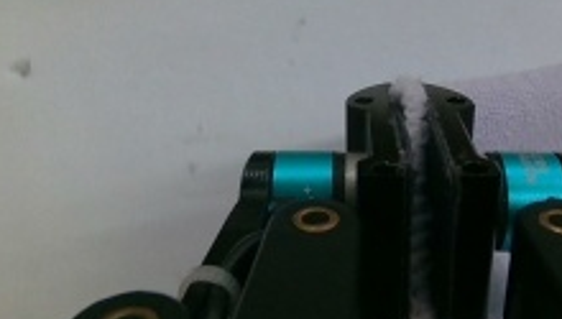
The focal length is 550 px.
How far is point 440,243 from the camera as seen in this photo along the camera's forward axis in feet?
0.271

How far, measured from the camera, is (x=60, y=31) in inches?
6.77

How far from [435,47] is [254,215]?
0.122 metres

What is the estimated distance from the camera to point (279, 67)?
17.1cm

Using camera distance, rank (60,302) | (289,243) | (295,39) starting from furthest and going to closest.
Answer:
(295,39) > (60,302) > (289,243)

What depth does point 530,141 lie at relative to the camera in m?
0.164

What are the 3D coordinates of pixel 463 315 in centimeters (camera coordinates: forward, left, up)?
(8.1, -2.7, -2.3)

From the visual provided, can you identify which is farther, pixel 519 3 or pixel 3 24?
pixel 519 3

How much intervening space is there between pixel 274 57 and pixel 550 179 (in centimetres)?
11.0

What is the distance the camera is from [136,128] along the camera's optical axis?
15.7cm

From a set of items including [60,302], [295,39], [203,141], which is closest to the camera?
[60,302]

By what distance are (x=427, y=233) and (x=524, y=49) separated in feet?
0.400

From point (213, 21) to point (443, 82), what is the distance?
0.076 meters

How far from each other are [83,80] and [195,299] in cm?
11.5

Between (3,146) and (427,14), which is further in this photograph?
(427,14)

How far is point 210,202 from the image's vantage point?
148 millimetres

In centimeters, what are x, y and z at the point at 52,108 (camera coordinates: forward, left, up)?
(15.9, 6.2, 1.4)

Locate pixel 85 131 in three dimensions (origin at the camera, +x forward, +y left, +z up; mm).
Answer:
(156, 52, 8)

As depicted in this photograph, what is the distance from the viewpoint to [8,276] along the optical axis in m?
0.136

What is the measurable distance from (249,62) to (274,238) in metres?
0.111

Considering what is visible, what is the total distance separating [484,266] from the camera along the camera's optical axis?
78mm

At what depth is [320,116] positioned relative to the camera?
163 millimetres

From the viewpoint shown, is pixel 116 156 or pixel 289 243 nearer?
pixel 289 243
